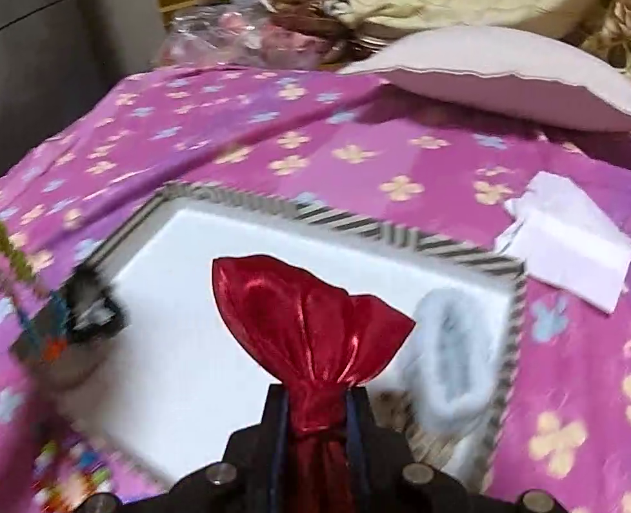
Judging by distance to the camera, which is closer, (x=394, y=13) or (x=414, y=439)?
(x=414, y=439)

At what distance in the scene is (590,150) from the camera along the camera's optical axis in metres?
0.401

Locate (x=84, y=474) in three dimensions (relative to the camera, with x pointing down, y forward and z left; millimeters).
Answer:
(140, 199, 153)

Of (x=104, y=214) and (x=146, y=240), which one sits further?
(x=104, y=214)

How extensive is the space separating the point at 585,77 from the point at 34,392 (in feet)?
2.068

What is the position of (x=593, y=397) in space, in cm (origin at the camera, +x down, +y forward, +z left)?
(8.6, 19.7, -18.1)

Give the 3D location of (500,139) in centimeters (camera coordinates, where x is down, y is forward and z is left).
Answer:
(-15.1, 44.4, -23.1)

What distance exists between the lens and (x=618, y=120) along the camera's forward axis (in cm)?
34.5

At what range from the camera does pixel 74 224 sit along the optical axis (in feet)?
1.295

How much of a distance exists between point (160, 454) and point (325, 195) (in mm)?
274

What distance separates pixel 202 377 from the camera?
0.251 m

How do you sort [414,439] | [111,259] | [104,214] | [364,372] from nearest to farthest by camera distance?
[364,372]
[414,439]
[111,259]
[104,214]

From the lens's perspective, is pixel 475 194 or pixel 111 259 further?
pixel 475 194

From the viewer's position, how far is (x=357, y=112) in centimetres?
51.4

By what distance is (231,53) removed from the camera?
83.4 centimetres

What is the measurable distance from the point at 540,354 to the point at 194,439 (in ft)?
0.775

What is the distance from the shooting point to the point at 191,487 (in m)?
0.065

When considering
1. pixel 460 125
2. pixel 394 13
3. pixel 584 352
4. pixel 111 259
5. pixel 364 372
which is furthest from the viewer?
pixel 394 13

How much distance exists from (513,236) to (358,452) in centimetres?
27.7

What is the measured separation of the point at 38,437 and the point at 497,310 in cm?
35.8

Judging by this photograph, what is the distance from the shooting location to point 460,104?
509mm

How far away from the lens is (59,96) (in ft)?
3.673

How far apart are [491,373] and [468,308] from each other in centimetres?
4.2
